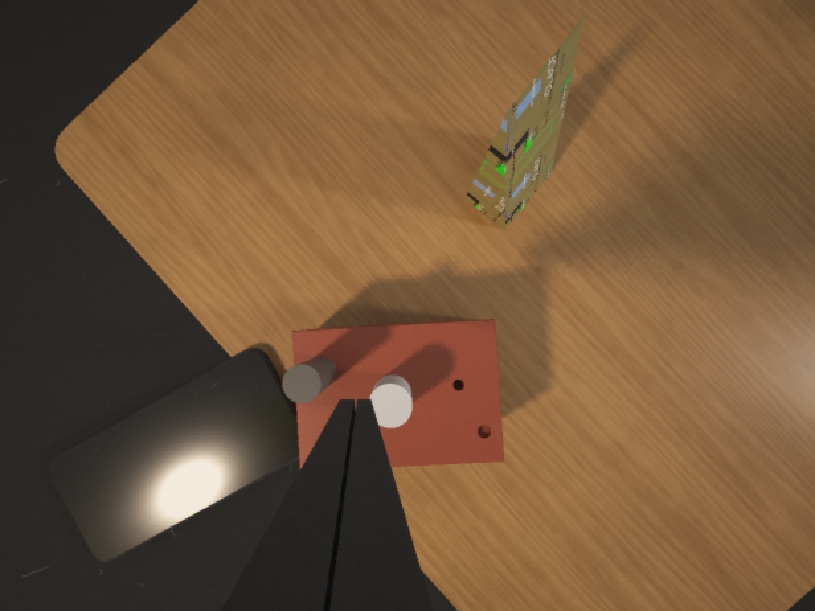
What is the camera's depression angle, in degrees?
88
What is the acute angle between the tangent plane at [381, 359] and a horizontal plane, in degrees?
0
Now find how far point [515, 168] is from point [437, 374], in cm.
10.8
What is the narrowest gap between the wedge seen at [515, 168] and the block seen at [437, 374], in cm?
6.0
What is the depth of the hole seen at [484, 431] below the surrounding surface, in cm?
0.3
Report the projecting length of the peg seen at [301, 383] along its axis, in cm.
3.6
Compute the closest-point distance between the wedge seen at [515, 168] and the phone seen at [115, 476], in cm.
16.1
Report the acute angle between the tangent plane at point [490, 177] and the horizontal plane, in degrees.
90
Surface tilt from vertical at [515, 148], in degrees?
18
